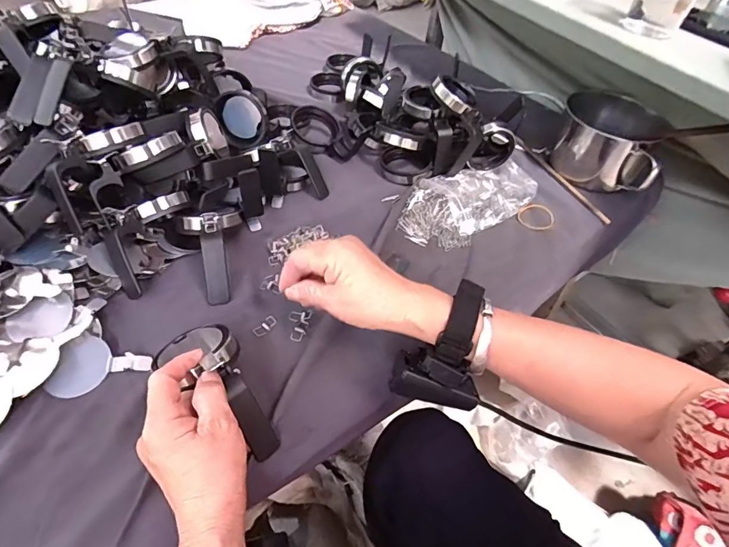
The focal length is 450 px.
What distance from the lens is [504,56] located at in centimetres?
83.8

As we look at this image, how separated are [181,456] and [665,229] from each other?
78.5 centimetres

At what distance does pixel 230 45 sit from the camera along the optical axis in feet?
2.781

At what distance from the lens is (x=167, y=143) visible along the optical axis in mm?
464

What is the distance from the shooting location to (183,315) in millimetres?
452

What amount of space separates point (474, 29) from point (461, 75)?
8.2 cm

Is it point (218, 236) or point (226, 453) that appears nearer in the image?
point (226, 453)

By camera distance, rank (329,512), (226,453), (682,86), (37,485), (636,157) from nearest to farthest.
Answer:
1. (226,453)
2. (37,485)
3. (682,86)
4. (636,157)
5. (329,512)

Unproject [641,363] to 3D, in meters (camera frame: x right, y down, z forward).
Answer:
(0.199, 0.065, 0.322)

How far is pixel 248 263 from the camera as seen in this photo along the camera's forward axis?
1.625ft

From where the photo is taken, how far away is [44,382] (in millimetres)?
381

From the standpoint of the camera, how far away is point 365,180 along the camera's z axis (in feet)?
2.035

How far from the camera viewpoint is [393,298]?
1.153 ft

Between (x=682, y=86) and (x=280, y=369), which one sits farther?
(x=682, y=86)

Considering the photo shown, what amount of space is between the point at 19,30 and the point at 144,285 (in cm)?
31.7

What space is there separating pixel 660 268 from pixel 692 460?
0.599m

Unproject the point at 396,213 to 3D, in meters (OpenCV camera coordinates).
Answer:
(0.040, -0.076, 0.569)

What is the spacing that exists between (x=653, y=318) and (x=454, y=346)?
3.473 feet

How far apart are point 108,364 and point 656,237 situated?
0.816 metres

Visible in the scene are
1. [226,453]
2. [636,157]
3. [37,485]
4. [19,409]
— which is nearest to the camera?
[226,453]

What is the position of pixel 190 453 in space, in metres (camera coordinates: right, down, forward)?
(-0.115, 0.119, 0.295)

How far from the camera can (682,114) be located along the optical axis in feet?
1.813

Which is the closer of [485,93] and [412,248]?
[412,248]
